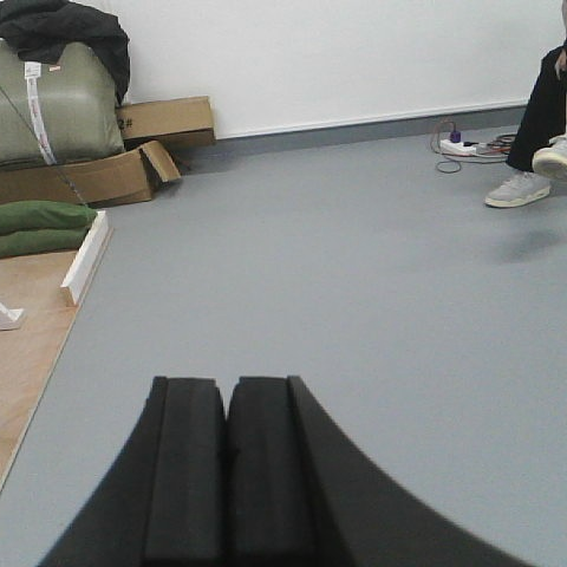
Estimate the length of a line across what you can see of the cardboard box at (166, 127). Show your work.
Actual size ≈ 24.2 cm
Endpoints: (163, 100), (169, 149)
Apparent size = sqrt((169 - 163)^2 + (149 - 100)^2) = 49 px
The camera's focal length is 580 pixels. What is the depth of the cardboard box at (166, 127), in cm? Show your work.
Distance = focal length * actual size / apparent size = 580 * 24.2 / 49 = 286.4 cm
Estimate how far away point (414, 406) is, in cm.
139.3
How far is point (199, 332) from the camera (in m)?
1.77
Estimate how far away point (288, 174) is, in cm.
291.6
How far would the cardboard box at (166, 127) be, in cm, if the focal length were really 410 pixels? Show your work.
Distance = focal length * actual size / apparent size = 410 * 24.2 / 49 = 202.5 cm
